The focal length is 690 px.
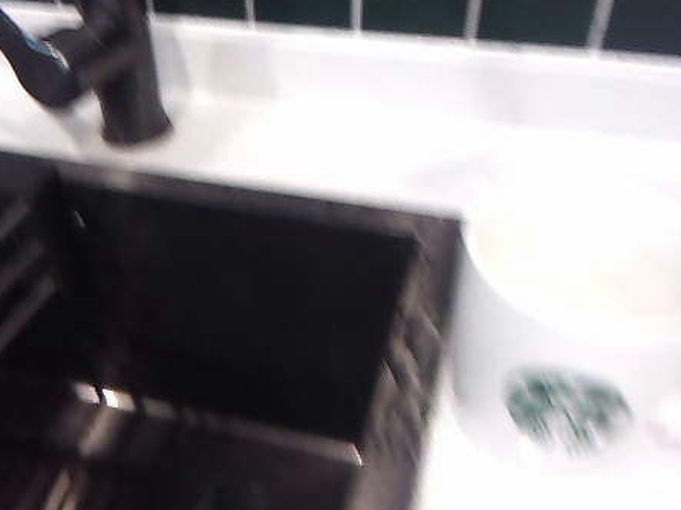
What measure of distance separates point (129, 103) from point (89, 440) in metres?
0.242

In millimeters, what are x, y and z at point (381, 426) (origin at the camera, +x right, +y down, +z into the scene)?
(17, 70, 288)

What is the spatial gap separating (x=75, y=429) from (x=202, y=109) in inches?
9.97

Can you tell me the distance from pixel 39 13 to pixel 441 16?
0.973ft

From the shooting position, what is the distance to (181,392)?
20.22 inches

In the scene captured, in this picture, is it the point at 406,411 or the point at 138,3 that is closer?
the point at 406,411

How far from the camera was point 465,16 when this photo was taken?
45.8 cm

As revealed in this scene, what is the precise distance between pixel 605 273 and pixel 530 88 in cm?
21.5

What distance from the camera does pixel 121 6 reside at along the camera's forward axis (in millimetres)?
420

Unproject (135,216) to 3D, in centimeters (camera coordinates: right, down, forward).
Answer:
(-12.6, -2.3, 42.0)

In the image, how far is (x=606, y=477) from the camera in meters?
0.278

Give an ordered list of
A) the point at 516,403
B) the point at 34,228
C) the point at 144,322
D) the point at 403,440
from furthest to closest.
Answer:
the point at 144,322, the point at 34,228, the point at 403,440, the point at 516,403

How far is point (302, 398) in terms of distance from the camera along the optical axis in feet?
1.595

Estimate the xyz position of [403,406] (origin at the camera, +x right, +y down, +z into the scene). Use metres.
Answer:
(0.026, 0.064, 0.296)

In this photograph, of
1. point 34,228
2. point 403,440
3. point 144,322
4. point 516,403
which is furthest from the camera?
point 144,322

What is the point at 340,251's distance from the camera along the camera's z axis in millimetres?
399

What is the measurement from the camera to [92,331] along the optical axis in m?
0.497

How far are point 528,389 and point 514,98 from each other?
0.921 ft

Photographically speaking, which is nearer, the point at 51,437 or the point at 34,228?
the point at 34,228

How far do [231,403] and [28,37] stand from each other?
0.280 metres

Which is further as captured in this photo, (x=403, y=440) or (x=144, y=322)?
(x=144, y=322)

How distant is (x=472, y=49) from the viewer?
1.519 ft

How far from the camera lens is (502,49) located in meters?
0.461
